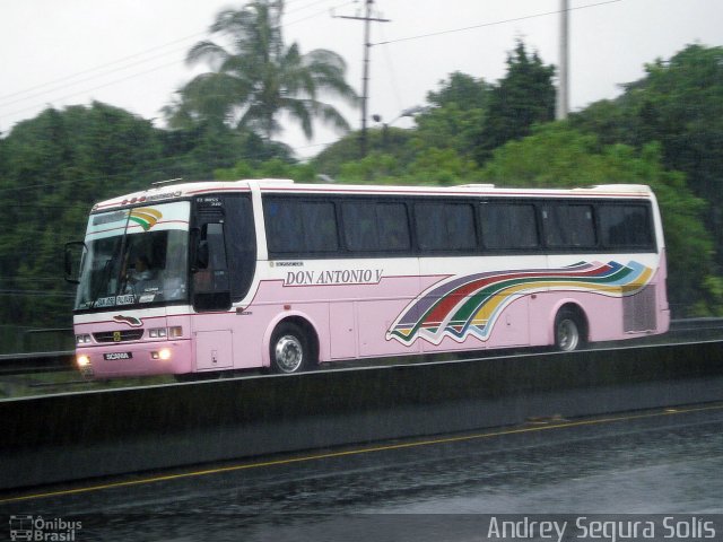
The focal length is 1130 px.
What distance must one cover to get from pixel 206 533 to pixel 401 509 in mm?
1445

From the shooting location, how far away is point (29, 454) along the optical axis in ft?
28.5

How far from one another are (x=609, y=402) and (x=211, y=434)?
205 inches

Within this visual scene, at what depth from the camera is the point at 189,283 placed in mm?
17062

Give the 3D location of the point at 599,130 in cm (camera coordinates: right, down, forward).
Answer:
(985, -583, 4697)

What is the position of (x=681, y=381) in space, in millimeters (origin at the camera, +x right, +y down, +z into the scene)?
(3897, 1340, 13789)

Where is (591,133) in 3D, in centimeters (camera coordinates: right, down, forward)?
(841, -502, 4147)

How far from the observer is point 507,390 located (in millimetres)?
12203

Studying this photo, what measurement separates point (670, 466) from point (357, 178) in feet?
92.7

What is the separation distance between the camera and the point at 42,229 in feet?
128

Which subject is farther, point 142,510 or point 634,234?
point 634,234

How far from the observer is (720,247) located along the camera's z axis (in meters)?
48.5

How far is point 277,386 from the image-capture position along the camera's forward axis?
10.4 meters

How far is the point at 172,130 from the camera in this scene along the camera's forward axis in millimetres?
44969

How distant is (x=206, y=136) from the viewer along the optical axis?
43.7m

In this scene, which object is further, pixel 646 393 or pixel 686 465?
pixel 646 393

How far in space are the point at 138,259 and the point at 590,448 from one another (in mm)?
9192

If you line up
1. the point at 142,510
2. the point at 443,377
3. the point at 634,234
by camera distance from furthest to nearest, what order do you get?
the point at 634,234
the point at 443,377
the point at 142,510

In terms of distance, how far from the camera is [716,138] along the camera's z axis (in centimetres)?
4891

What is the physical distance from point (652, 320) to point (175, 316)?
1170cm

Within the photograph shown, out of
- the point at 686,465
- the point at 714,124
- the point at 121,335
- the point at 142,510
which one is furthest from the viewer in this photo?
the point at 714,124

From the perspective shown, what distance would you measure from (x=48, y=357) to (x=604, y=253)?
11.4 meters

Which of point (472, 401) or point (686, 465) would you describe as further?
point (472, 401)
